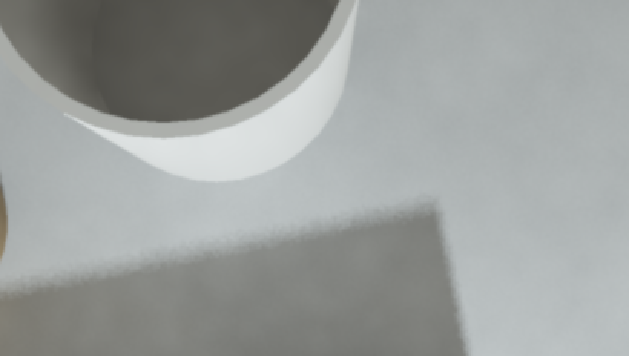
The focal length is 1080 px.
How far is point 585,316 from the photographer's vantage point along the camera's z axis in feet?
1.013

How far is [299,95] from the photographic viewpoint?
0.710 ft

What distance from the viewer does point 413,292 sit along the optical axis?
30.9 cm

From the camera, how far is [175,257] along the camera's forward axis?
1.018 ft

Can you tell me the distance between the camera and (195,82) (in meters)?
0.310

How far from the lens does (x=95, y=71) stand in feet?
1.019

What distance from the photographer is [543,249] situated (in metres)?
0.310
